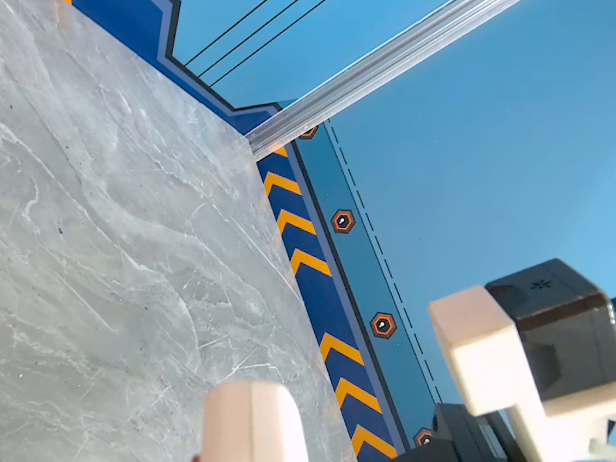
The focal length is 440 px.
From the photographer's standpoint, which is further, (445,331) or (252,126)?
(252,126)

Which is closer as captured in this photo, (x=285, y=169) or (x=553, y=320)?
(x=553, y=320)

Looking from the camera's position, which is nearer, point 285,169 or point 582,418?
point 582,418

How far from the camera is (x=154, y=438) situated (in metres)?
0.321

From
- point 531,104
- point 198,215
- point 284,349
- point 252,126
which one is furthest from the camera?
point 252,126

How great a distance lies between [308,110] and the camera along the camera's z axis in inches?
35.09

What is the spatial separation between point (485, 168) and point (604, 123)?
0.165 m

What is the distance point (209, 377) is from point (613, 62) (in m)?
0.746

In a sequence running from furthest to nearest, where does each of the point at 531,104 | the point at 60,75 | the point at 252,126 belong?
1. the point at 252,126
2. the point at 531,104
3. the point at 60,75

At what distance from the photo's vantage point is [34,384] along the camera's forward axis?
24.8 cm

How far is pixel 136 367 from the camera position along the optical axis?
1.098 feet

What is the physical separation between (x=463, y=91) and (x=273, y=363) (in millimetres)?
557

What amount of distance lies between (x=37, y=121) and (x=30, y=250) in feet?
0.395

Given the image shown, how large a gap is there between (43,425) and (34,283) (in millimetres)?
91

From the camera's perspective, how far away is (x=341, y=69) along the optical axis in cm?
86.3

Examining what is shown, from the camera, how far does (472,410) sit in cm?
14.7

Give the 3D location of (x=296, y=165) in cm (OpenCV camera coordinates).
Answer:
(-3.1, -12.1, 91.3)

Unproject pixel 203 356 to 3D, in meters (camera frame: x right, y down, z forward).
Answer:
(-0.110, 0.121, 0.429)

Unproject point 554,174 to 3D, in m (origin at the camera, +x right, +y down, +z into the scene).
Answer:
(0.378, -0.078, 0.764)

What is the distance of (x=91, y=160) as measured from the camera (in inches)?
15.48

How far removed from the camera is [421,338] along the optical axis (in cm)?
78.6

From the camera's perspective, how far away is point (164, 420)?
33.9cm

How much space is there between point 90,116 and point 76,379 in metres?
0.256
